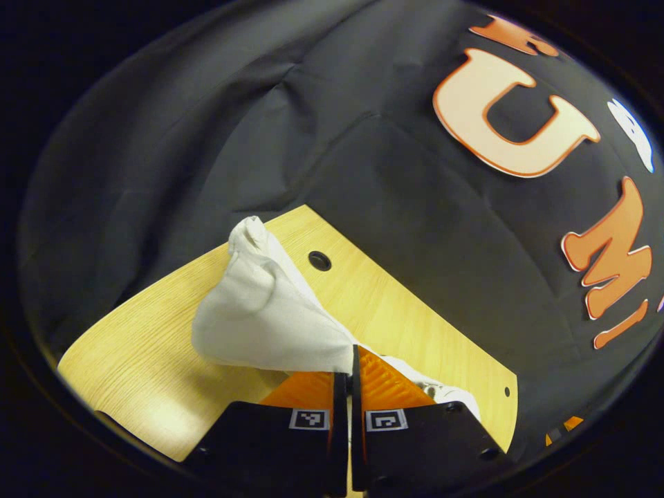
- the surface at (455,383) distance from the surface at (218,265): 621 millimeters
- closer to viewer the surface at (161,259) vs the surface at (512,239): The surface at (512,239)
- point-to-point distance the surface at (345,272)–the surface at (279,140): 384 millimeters
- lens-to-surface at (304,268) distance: 457 millimeters
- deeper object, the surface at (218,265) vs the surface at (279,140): The surface at (279,140)
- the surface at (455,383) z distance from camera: 402 millimeters
